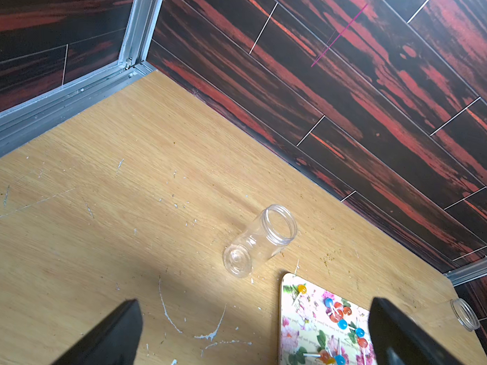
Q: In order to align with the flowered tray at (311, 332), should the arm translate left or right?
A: right
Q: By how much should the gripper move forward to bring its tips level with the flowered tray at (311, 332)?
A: about 16.7 cm
